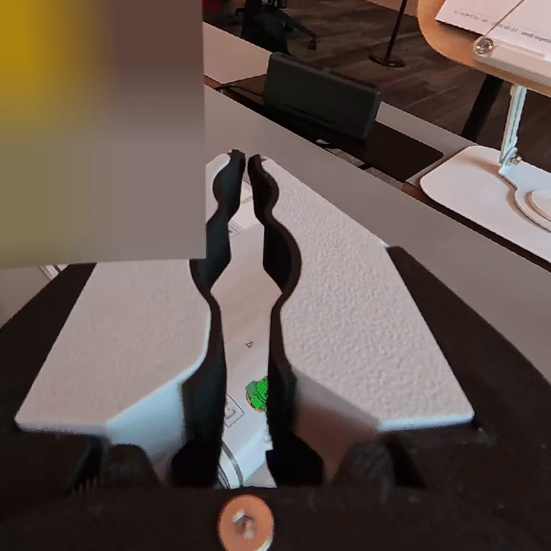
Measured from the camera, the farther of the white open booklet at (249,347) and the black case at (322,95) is the black case.
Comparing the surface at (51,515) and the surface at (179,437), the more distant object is the surface at (179,437).
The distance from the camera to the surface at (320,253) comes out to 95 mm.
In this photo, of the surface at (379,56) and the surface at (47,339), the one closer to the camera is the surface at (47,339).
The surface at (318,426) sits 76 mm from the camera.
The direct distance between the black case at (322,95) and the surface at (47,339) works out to 460 mm.
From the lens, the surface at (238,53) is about 642 mm away.
